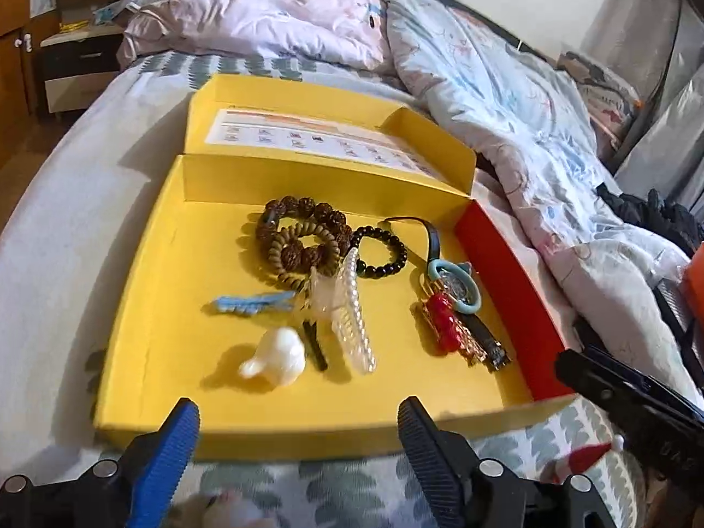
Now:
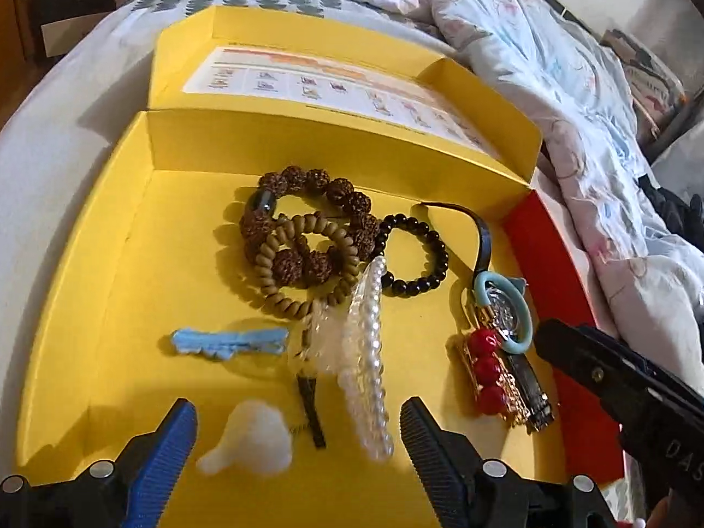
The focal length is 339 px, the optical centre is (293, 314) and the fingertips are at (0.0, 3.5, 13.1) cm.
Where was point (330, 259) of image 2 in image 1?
[319, 251]
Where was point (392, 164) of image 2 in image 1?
[361, 191]
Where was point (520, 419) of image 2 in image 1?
[478, 358]
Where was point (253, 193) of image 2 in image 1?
[262, 213]
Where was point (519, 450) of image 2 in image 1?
[482, 384]
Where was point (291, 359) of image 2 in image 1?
[298, 312]
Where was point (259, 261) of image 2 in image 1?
[271, 252]
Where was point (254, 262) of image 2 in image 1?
[267, 254]
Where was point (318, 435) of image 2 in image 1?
[320, 359]
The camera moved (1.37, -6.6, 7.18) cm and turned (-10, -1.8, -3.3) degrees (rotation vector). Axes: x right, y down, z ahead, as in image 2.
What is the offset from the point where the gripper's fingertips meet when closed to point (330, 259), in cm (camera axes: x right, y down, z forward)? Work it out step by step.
Same point in image 1: (319, 251)
Lens distortion: small
With the camera's turn undone = (319, 251) rotated by (10, 1.8, 3.3) degrees = (337, 189)
Disparity in y = 189 - 259 = -70 px
Pixels from centre = 189 - 314 = -125 px
Depth = (focal length × move down - pixels from centre × move ahead) / disparity = (339 × (-6.6) - (-125) × 7.18) / (-70) = (-2237.4 - (-897.5)) / (-70) = -1339.9 / (-70) = 19.1 cm
Right of the camera = (x - centre x) × depth / focal length = (330 - 293) × 19.1 / 339 = 2.1 cm
Down from the camera = (y - centre y) × depth / focal length = (259 - 314) × 19.1 / 339 = -3.1 cm
Offset = (right, down, depth) - fingertips = (2.1, -3.1, 19.1) - (0.0, 3.5, 13.1) = (2.1, -6.6, 6.0) cm
Would the fingertips close on that exact spot? no
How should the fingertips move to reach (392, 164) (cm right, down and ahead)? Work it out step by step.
Same point in image 1: (361, 191)
Lens distortion: too large to triangulate
Depth ≈ 23.1 cm
Right of the camera ≈ 7.6 cm
Down from the camera ≈ -11.5 cm
Offset = (right, down, depth) - fingertips = (7.6, -11.5, 23.1) - (0.0, 3.5, 13.1) = (7.6, -15.0, 10.0) cm
Would the fingertips close on that exact spot? no
